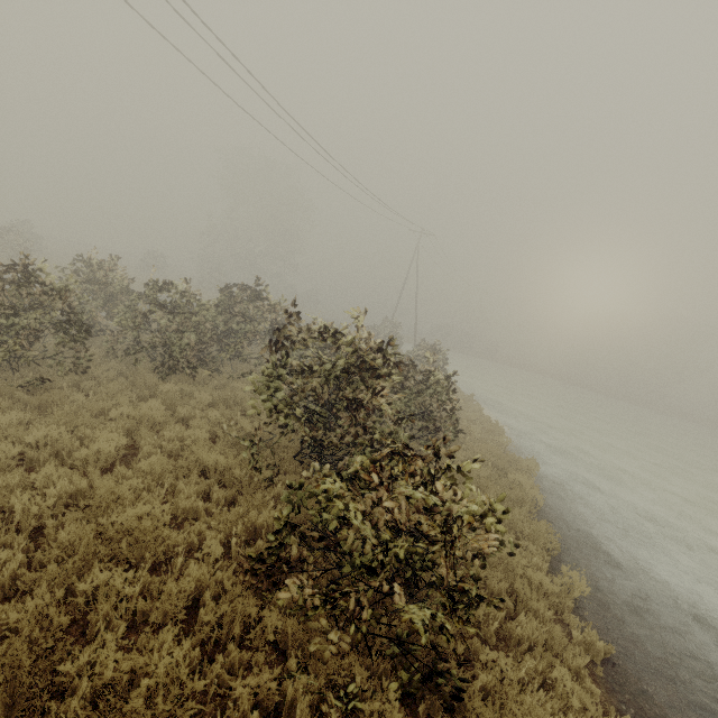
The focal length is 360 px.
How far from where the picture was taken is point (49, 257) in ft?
105

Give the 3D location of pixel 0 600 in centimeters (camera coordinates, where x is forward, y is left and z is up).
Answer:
(399, 399, -269)

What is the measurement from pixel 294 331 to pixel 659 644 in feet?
27.7

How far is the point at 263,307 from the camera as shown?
12227 millimetres

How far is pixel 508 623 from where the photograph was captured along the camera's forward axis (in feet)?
17.1

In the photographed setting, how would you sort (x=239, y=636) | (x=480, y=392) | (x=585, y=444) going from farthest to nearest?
(x=480, y=392) > (x=585, y=444) > (x=239, y=636)

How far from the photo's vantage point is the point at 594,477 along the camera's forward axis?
564 inches

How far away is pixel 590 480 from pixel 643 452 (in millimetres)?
12548

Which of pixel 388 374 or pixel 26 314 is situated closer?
pixel 388 374

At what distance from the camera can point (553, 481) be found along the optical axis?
12.4 metres

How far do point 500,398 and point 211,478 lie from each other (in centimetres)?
2355

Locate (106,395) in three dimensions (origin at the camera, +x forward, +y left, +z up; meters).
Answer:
(8.45, 5.96, -0.86)

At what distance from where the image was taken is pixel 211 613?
431 centimetres

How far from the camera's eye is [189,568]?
4.63m

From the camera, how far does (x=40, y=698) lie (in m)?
3.30

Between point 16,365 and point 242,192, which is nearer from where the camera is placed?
point 16,365

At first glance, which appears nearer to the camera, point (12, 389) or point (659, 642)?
point (659, 642)

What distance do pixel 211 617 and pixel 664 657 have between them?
7194mm

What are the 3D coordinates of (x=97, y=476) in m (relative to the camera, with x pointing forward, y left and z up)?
(5.73, 4.18, -1.87)

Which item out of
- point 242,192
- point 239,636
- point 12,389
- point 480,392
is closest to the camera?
point 239,636

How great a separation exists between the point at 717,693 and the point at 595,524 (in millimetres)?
4735
